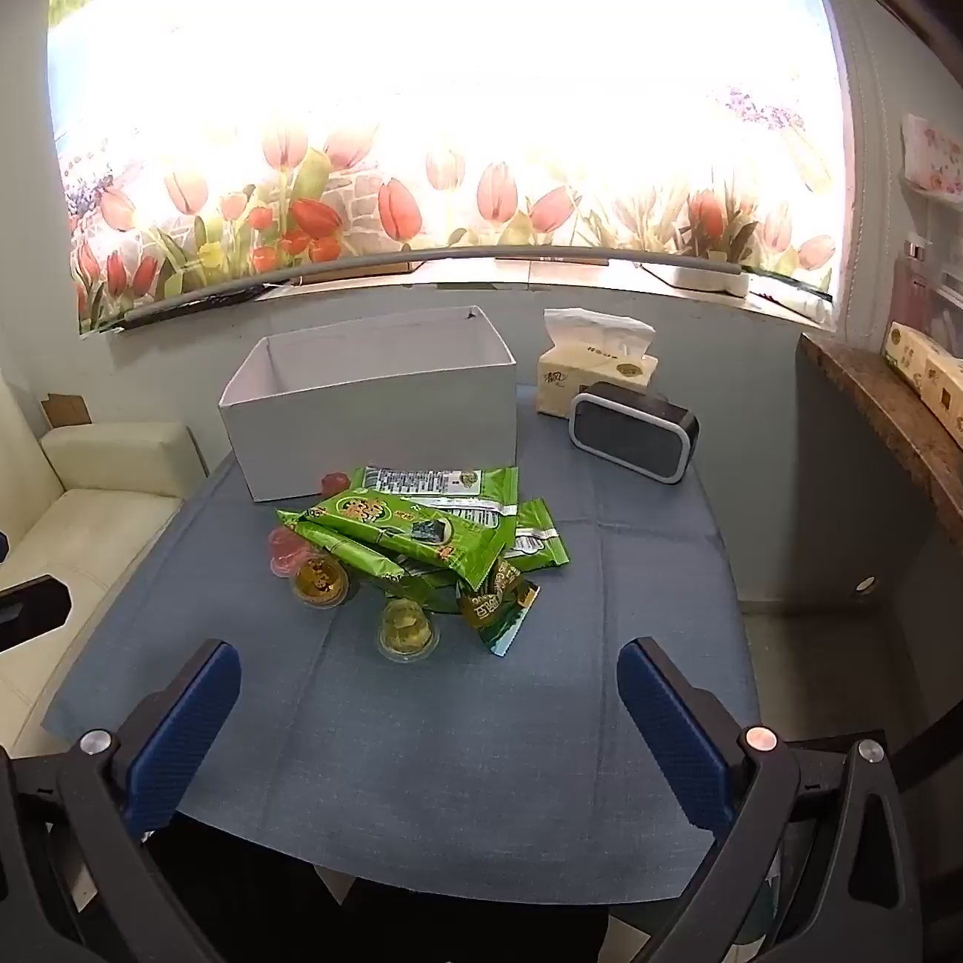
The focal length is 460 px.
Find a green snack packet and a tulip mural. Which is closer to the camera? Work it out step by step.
Green snack packet: pixel (422, 532), depth: about 32.8 cm
Tulip mural: pixel (266, 192), depth: about 54.7 cm
Depths: 32.8 < 54.7
Closer: green snack packet
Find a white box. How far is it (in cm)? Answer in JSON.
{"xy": [414, 389], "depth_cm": 40.5}
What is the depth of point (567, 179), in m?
0.489
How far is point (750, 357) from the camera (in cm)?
56.5
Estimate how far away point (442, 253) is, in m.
0.595
